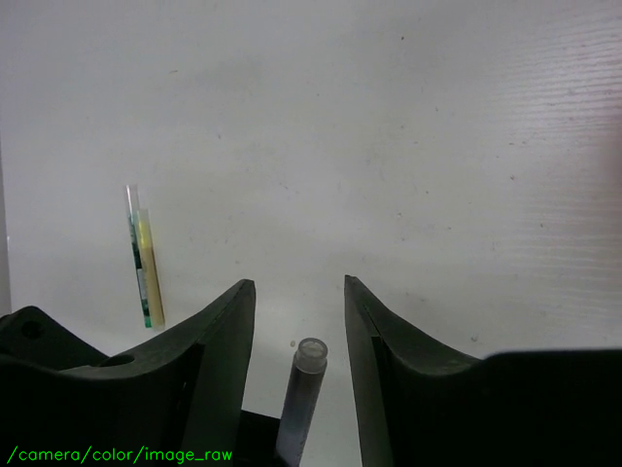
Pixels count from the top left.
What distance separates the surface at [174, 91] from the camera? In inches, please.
13.2 inches.
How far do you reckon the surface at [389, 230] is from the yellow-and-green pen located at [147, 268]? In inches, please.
9.6 inches.
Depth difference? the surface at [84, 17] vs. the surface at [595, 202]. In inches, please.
8.9 inches.
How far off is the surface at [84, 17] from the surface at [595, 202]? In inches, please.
19.3 inches.
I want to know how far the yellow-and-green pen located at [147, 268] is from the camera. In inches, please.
14.4 inches.
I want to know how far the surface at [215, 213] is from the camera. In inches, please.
12.5 inches.
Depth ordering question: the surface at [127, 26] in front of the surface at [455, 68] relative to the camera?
No.
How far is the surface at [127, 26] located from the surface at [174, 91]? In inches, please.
3.8 inches.
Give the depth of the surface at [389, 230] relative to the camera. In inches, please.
9.3 inches.
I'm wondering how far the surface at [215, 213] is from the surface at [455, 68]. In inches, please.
8.1 inches.
